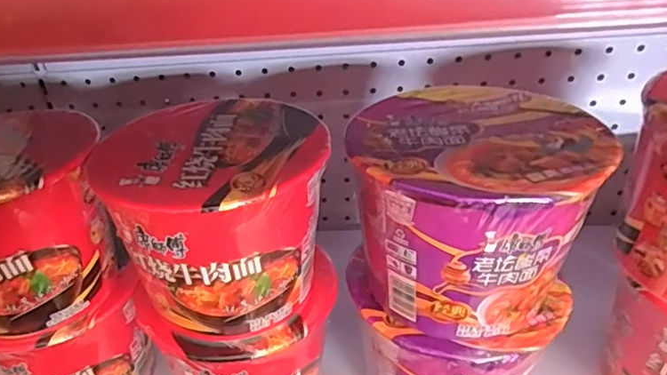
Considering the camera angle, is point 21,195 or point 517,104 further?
point 517,104

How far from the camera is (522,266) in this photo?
0.894 feet

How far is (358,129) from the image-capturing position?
1.005 ft

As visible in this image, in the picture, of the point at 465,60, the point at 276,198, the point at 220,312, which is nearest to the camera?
the point at 276,198

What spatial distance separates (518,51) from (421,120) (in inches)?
8.66

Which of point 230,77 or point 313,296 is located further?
point 230,77

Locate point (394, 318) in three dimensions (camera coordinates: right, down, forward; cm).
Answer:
(3.6, 8.0, 32.3)

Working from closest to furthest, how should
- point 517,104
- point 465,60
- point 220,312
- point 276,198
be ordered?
1. point 276,198
2. point 220,312
3. point 517,104
4. point 465,60

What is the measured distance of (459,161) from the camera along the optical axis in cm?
27.4

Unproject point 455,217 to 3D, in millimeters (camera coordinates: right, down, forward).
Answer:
(55, 15, 255)

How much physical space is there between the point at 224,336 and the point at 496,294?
0.15 meters

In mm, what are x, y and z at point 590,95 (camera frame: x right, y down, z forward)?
(229, -81, 519)

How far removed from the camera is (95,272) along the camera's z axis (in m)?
0.32

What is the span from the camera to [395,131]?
0.31 m

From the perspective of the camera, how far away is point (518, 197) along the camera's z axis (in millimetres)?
240

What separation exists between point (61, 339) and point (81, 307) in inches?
0.89

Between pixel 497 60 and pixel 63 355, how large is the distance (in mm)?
426

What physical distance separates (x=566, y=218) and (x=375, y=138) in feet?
0.33

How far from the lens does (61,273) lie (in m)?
0.29

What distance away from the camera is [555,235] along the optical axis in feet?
0.88

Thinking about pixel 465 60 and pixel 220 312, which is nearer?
pixel 220 312

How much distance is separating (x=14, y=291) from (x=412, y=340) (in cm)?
23.0

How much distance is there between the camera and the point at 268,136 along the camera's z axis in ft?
1.00
